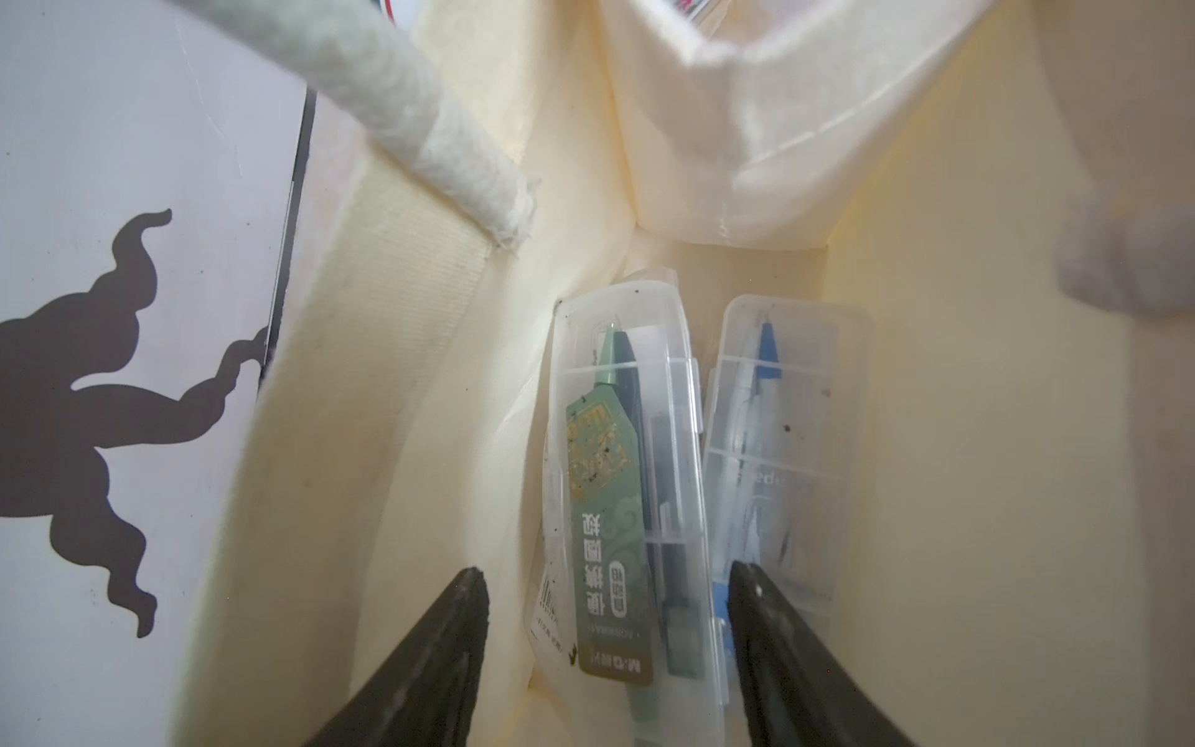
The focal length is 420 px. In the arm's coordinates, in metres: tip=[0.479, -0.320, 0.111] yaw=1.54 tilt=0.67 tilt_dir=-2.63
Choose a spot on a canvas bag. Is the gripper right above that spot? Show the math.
Canvas bag: pixel (396, 359)
Going straight down, the gripper lands at: (631, 561)
Error right in the image ≈ -0.026 m
Error up in the image ≈ 0.048 m
Image right, in the arm's axes = (cos(yaw), sin(yaw)) = (cos(1.54), sin(1.54)) = (0.031, 1.000)
Image up, in the arm's axes = (-sin(yaw), cos(yaw)) = (-1.000, 0.031)
Move = error right · image right + error up · image up = -0.026 · (0.031, 1.000) + 0.048 · (-1.000, 0.031) = (-0.049, -0.025) m
Goal = tip + move = (0.479, -0.320) + (-0.049, -0.025) = (0.430, -0.345) m
Distance to move = √((-0.049)² + (-0.025)²) = 0.055 m
Lined up (within 0.02 m)? 0.055 ≥ 0.02, so no
